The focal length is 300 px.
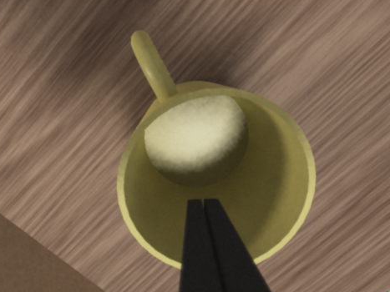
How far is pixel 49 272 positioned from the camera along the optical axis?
66.0 cm

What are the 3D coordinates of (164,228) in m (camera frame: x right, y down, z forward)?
(-0.018, 0.047, 0.164)

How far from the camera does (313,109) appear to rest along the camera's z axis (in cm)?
24.5

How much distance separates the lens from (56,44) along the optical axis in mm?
217

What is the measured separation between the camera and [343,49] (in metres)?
0.236

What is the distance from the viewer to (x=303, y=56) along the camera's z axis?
23.4 cm

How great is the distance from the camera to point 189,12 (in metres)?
0.220

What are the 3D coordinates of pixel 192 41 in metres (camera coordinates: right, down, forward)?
(-0.003, -0.077, 0.225)

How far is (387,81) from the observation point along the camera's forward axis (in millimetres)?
244

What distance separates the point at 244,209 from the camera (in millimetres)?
189

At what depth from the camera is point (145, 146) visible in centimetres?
23.6

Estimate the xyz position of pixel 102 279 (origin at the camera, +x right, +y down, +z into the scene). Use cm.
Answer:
(-8.9, 12.7, 26.7)
